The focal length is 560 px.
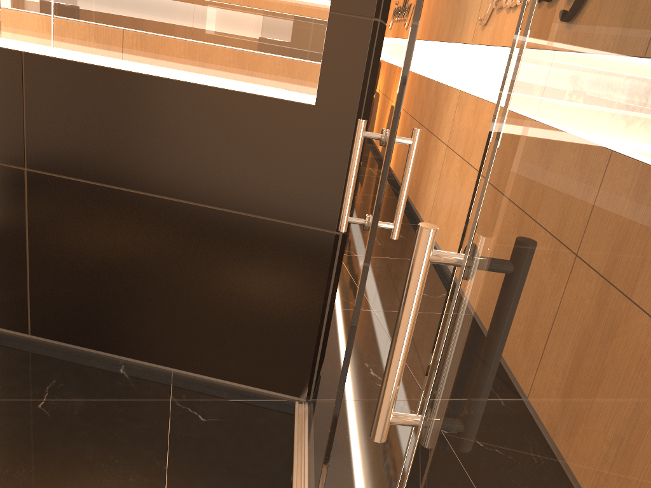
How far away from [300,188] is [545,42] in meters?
1.94

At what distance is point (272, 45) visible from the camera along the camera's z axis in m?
2.25

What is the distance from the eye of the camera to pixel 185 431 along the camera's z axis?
2.49 meters

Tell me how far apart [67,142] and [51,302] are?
32.6 inches

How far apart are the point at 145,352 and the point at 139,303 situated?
272 mm

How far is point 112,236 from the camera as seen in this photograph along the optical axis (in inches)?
104

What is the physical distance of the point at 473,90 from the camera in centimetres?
479

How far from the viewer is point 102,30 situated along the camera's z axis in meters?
2.34

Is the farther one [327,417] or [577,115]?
[327,417]

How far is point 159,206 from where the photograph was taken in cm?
255

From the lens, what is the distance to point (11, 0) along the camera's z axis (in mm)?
2356

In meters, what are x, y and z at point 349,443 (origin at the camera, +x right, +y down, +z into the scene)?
(0.11, 0.92, 2.60)

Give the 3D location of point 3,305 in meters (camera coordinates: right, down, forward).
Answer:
(-1.63, 0.31, 2.86)

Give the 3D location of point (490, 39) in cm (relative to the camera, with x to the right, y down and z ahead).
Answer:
(132, -164, 451)

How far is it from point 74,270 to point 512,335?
2630 mm

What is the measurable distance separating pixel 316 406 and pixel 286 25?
59.6 inches

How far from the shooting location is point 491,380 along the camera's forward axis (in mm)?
521

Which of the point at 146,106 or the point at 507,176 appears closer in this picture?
the point at 507,176

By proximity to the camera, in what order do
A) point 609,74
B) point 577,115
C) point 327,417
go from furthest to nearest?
point 327,417
point 577,115
point 609,74

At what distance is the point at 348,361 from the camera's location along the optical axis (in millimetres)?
1679

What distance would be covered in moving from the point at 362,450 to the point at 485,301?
7.18 ft

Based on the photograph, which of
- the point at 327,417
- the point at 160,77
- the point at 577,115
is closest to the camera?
the point at 577,115

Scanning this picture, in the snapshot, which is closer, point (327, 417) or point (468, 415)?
point (468, 415)
